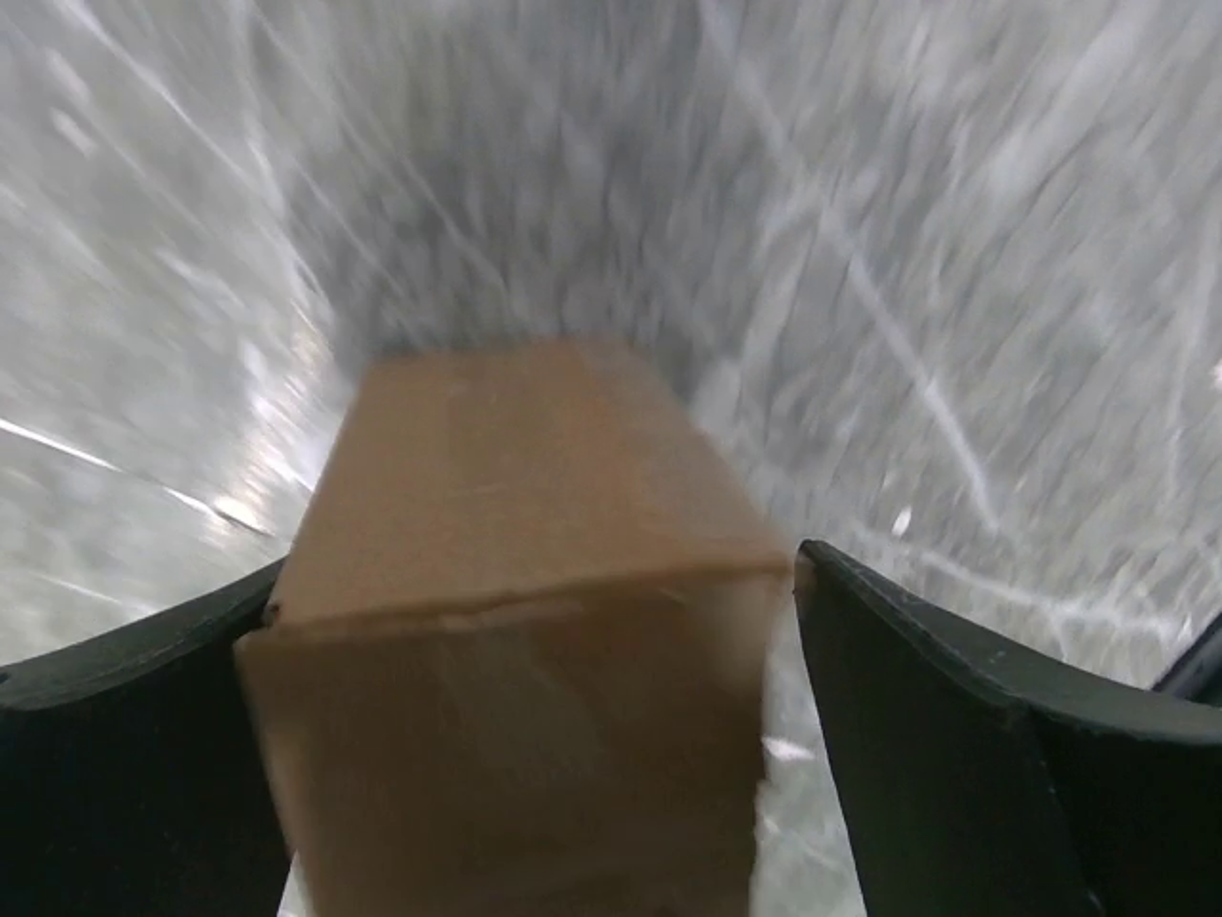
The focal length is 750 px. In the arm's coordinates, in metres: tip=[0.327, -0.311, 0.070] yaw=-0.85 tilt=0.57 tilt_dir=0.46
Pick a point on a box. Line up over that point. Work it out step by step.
Box: pixel (503, 677)
Going straight down, the gripper lands at: (578, 552)
Offset right in the picture ≈ -0.016 m
Offset up in the picture ≈ 0.012 m (measured parallel to the ground, though from here the point appears below the landing spot)
Picture right, in the arm's axes = (cos(yaw), sin(yaw)) = (cos(-0.85), sin(-0.85)) = (0.660, -0.751)
Picture up, in the arm's axes = (-sin(yaw), cos(yaw)) = (0.751, 0.660)
Move = offset right * picture right + offset up * picture up = -0.016 * (0.660, -0.751) + 0.012 * (0.751, 0.660) = (-0.002, 0.020) m
New position = tip + move = (0.327, -0.311) + (-0.002, 0.020) = (0.325, -0.291) m
Length of the move = sqrt((-0.002)^2 + 0.020^2) = 0.02010 m
Lined up to begin with (within 0.02 m)? 0.02010 >= 0.02, so no
